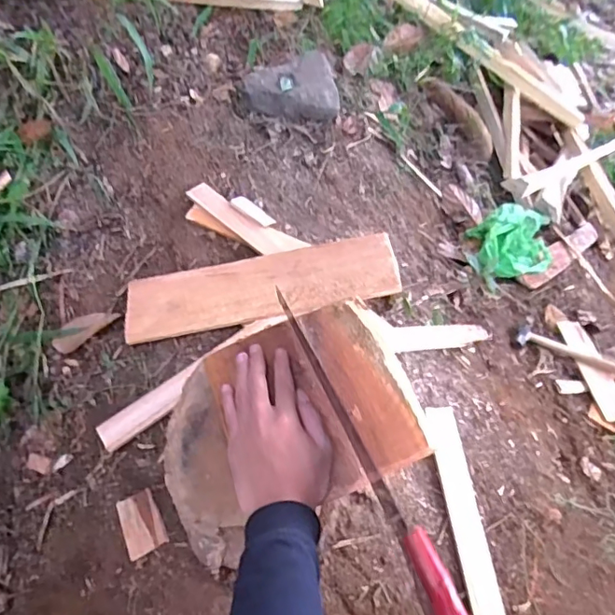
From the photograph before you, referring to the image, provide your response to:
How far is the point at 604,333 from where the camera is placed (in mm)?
985

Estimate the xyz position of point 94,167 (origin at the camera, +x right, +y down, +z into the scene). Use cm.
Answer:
(-35.3, -23.2, 89.4)

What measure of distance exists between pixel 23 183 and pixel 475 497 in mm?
829

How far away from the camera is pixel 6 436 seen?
0.802 meters

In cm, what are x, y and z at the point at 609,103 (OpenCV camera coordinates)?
(105.7, -71.5, 188.3)

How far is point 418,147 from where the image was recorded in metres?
1.116

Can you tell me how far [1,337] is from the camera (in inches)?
32.68

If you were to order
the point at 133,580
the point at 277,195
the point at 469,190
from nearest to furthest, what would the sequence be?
1. the point at 133,580
2. the point at 277,195
3. the point at 469,190

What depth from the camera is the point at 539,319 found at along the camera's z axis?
3.268 feet

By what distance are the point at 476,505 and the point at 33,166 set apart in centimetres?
84.0

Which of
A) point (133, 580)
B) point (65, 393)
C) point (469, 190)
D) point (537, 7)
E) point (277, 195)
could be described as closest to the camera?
point (133, 580)

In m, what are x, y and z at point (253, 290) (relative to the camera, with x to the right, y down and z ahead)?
(-0.078, -0.024, 0.773)

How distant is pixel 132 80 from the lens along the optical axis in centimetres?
93.6

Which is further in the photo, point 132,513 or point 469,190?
point 469,190

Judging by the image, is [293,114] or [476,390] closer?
[476,390]

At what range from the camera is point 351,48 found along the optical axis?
1.076m

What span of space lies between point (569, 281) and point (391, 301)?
1.542 ft

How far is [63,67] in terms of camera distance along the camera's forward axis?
925 millimetres

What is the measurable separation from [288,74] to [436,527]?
0.753m

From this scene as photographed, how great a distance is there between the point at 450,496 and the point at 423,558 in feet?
0.969

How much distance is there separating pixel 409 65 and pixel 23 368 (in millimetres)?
940

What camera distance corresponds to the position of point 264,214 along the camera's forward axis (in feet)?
2.842

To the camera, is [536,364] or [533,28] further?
[533,28]
